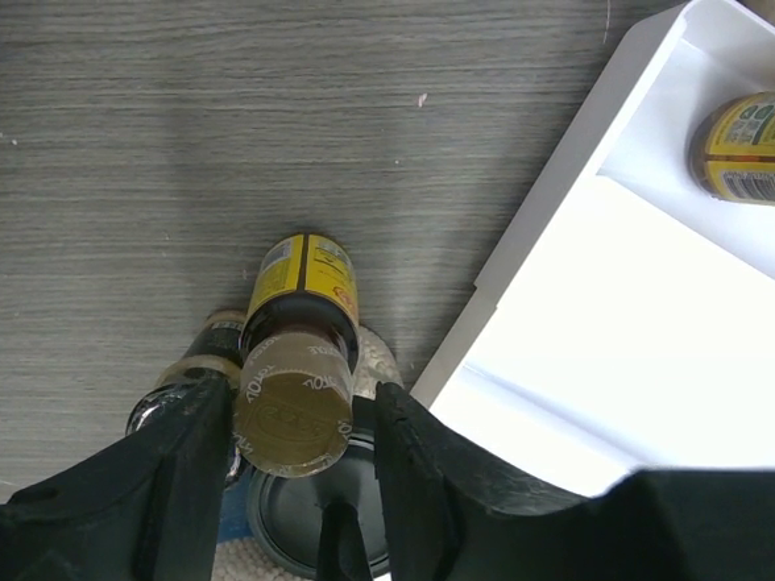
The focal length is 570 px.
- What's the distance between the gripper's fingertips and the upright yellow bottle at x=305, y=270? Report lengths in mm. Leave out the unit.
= 60
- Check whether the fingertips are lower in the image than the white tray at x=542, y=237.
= yes
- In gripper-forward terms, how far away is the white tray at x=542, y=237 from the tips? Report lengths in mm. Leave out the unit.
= 88
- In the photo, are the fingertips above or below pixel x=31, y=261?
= below
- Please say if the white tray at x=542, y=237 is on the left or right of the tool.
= right
